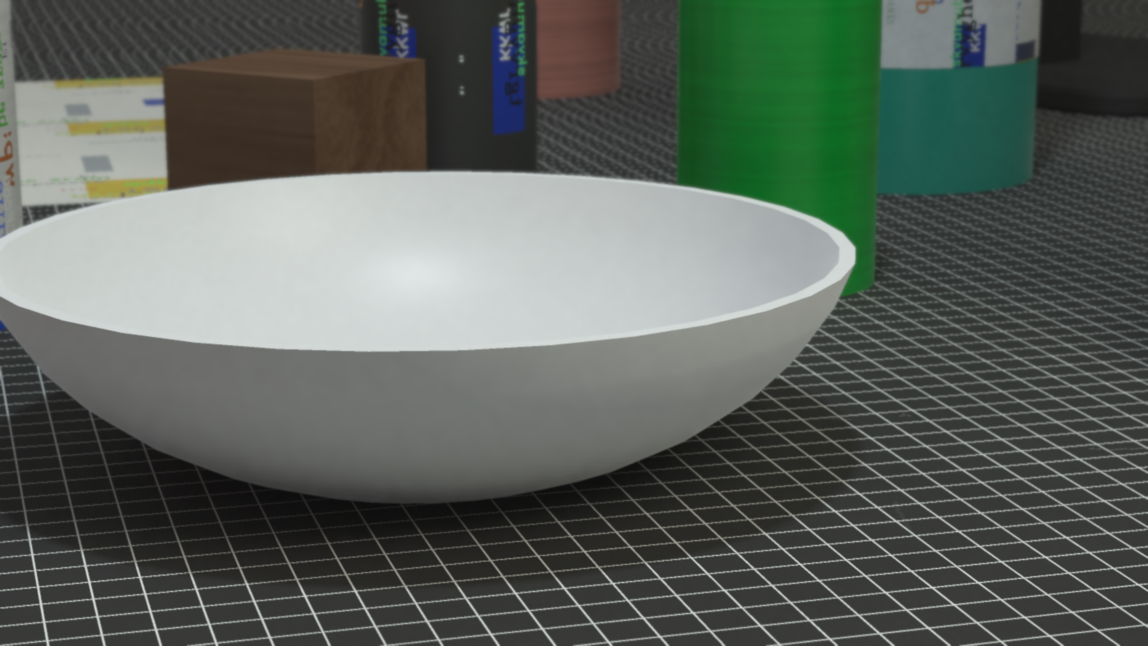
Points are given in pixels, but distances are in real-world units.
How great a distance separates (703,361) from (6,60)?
0.233 meters

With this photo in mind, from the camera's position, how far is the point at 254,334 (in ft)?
1.612

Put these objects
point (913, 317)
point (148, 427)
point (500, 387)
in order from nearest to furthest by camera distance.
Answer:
point (500, 387), point (148, 427), point (913, 317)

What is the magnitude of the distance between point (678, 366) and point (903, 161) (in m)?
0.354

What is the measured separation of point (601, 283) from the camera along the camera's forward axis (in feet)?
1.653

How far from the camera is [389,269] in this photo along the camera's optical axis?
0.513 m

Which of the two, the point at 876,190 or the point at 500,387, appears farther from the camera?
the point at 876,190

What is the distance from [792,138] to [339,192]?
119mm

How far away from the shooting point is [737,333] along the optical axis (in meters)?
0.386

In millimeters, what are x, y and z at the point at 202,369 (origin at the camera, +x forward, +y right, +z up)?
(370, -60, -8)

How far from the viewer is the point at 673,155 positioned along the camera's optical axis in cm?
79.6

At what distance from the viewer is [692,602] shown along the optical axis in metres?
0.367

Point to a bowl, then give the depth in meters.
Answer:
(419, 293), 0.511 meters

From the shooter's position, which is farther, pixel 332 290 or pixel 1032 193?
pixel 1032 193

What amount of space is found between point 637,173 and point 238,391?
401 mm

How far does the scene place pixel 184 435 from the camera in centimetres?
38.9

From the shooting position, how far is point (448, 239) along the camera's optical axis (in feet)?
1.698

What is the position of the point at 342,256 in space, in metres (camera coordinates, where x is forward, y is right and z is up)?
(0.513, -0.052, 0.015)
